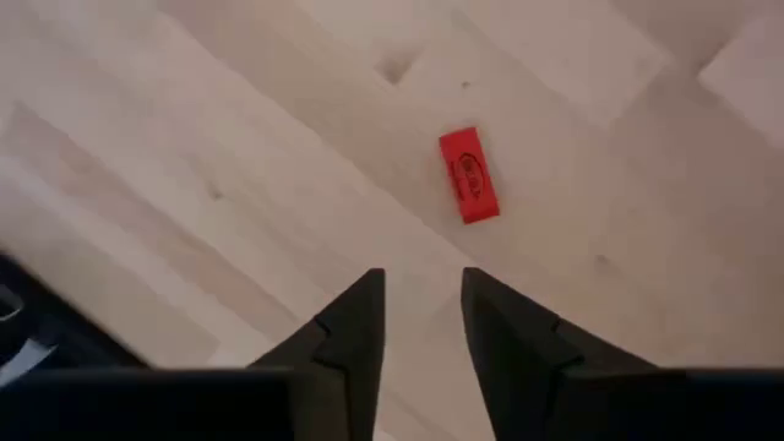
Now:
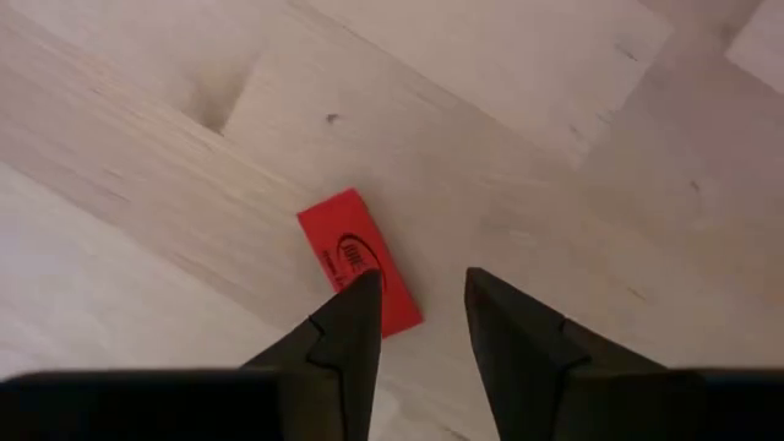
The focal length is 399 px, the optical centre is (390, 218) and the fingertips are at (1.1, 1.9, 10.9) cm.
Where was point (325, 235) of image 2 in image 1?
[452, 152]
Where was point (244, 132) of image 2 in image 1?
[411, 87]
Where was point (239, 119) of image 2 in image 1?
[409, 79]
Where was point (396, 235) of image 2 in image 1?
[492, 159]
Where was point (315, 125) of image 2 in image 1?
[455, 87]
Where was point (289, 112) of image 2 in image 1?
[441, 78]
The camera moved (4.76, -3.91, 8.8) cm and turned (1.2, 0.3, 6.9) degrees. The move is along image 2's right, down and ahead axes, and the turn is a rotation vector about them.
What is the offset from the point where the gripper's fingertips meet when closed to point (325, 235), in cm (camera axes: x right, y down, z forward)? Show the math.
In image 1: (452, 152)
Lens distortion: small
Corrected for the turn = (452, 152) rotated by (-1.2, -0.3, -6.9) degrees = (442, 154)
Parallax in x = 442 − 325 = 117 px
Pixels from centre = 442 − 390 = 52 px
Depth = (focal length × move right − pixels from centre × move ahead) ÷ parallax = (399 × 4.76 − 52 × 8.8) ÷ 117 = (1899.24 − 457.6) ÷ 117 = 1441.64 ÷ 117 = 12.3 cm
Right of the camera = (x − centre x) × depth ÷ focal length = (325 − 390) × 12.3 ÷ 399 = -2.0 cm
Down from the camera = (y − centre y) × depth ÷ focal length = (235 − 218) × 12.3 ÷ 399 = 0.5 cm
Offset = (right, down, depth) − fingertips = (-2.0, 0.5, 12.3) − (1.1, 1.9, 10.9) = (-3.1, -1.4, 1.4) cm
Between the fingers? no
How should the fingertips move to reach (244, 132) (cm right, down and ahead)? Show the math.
In image 1: (411, 87)
Lens distortion: small
Corrected for the turn = (411, 87) rotated by (-1.2, -0.3, -6.9) degrees = (393, 95)
Parallax in x = 393 − 244 = 149 px
Pixels from centre = 393 − 390 = 3 px
Depth = (focal length × move right − pixels from centre × move ahead) ÷ parallax = (399 × 4.76 − 3 × 8.8) ÷ 149 = (1899.24 − 26.4) ÷ 149 = 1872.84 ÷ 149 = 12.6 cm
Right of the camera = (x − centre x) × depth ÷ focal length = (244 − 390) × 12.6 ÷ 399 = -4.6 cm
Down from the camera = (y − centre y) × depth ÷ focal length = (132 − 218) × 12.6 ÷ 399 = -2.7 cm
Offset = (right, down, depth) − fingertips = (-4.6, -2.7, 12.6) − (1.1, 1.9, 10.9) = (-5.7, -4.6, 1.7) cm
Between the fingers? no
